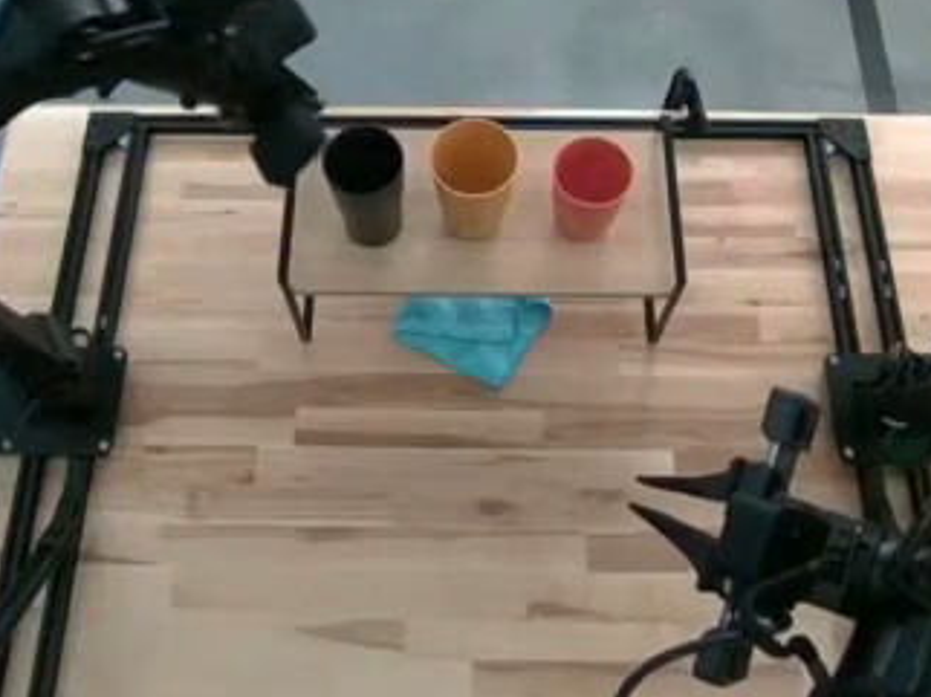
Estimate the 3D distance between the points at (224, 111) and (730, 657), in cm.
54.7
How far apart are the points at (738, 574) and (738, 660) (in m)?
0.08
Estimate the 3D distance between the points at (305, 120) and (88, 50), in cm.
17.2
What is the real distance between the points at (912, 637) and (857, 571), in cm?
5.4
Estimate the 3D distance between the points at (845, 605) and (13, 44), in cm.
62.0
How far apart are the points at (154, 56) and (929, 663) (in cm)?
60.3
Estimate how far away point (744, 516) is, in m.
0.50
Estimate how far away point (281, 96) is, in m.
0.75
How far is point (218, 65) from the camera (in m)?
0.71
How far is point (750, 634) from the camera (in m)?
0.55
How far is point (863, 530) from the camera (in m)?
0.53
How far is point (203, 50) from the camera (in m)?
0.69
